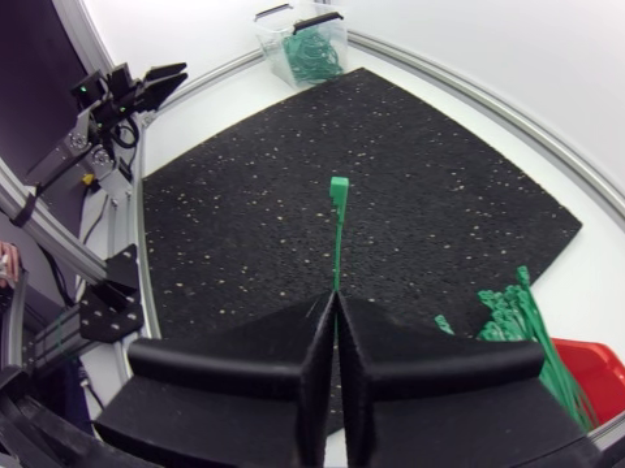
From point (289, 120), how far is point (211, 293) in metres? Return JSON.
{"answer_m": 0.372}

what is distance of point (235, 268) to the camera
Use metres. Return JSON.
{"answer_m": 0.399}

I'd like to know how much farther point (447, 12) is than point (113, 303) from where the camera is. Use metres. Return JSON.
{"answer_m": 0.081}

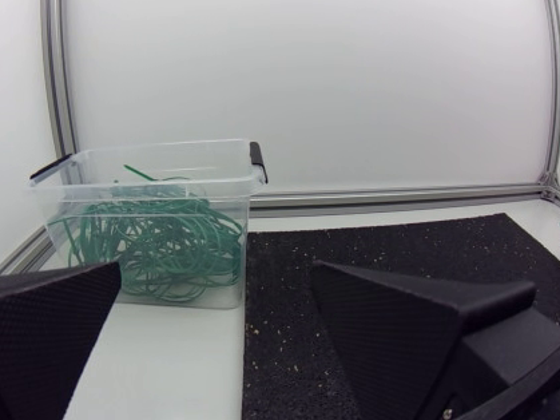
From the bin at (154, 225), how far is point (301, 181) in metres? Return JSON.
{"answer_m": 0.392}

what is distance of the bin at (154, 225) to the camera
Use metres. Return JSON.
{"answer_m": 0.290}

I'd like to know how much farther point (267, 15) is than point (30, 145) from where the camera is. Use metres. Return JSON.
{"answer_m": 0.090}

